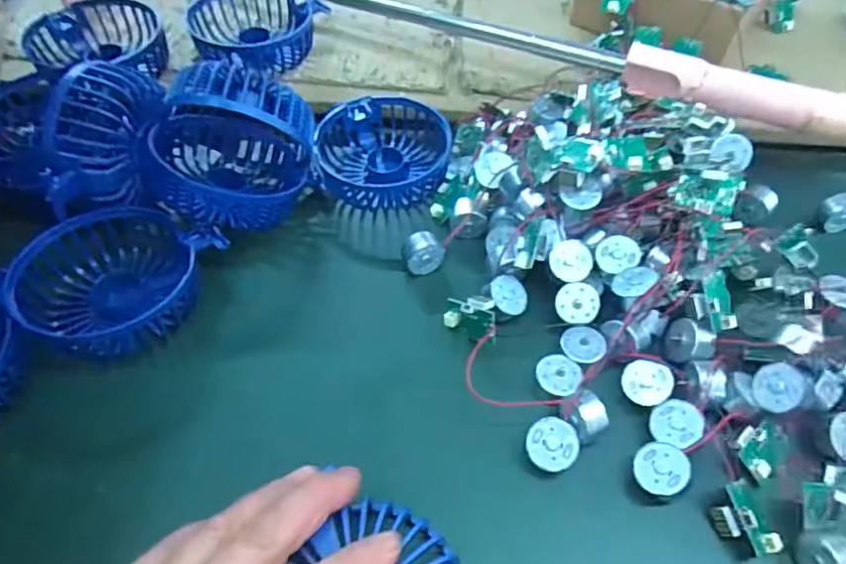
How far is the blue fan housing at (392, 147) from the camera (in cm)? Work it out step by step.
Edge pixels: (315, 150), (451, 150)
Real size ≈ 9.5 cm
Apparent size = 451 - 315 = 136 px
Focal length ≈ 570 px
Distance from the camera = focal length · real size / apparent size = 570 · 9.5 / 136 = 39.8 cm
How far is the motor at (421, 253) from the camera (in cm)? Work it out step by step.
Edge pixels: (423, 230), (423, 275)
Real size ≈ 2.7 cm
Apparent size = 275 - 230 = 45 px
Distance from the camera = focal length · real size / apparent size = 570 · 2.7 / 45 = 34.2 cm
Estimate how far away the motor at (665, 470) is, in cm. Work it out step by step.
Edge pixels: (631, 470), (691, 470)
Real size ≈ 2.8 cm
Apparent size = 691 - 631 = 60 px
Distance from the camera = focal length · real size / apparent size = 570 · 2.8 / 60 = 26.6 cm
